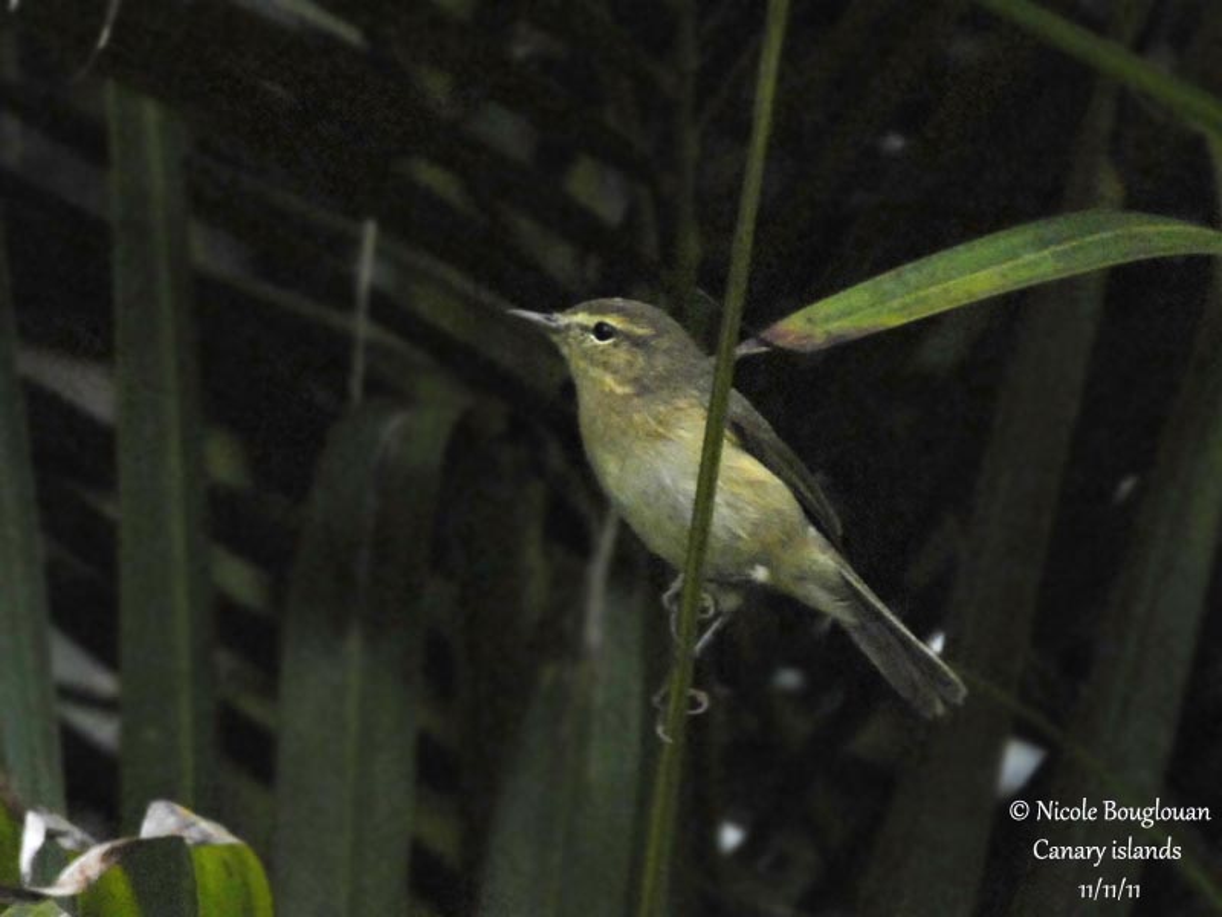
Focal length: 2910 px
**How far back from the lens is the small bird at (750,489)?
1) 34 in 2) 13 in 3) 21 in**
3) 21 in

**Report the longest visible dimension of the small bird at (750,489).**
4 in

